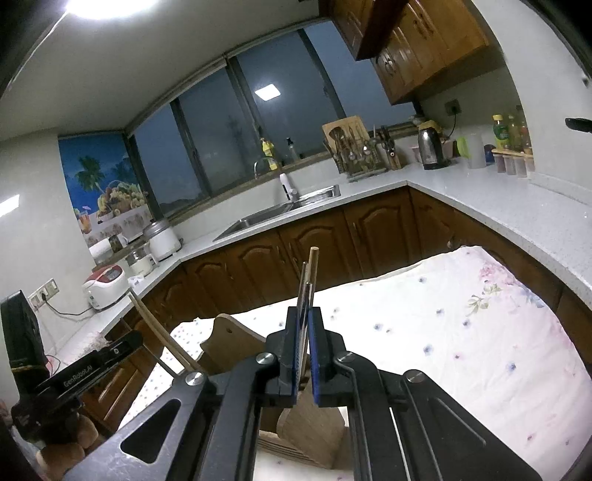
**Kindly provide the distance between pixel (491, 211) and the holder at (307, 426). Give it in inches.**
Estimated: 23.8 inches.

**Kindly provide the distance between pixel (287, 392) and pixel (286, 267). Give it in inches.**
Estimated: 49.3 inches.

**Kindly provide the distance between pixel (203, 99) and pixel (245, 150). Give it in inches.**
Estimated: 29.9 inches.

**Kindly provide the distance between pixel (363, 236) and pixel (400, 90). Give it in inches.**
Estimated: 40.9 inches.

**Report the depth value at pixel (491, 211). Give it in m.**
It's 0.418 meters away.

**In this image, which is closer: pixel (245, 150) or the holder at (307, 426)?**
The nearer one is the holder at (307, 426).

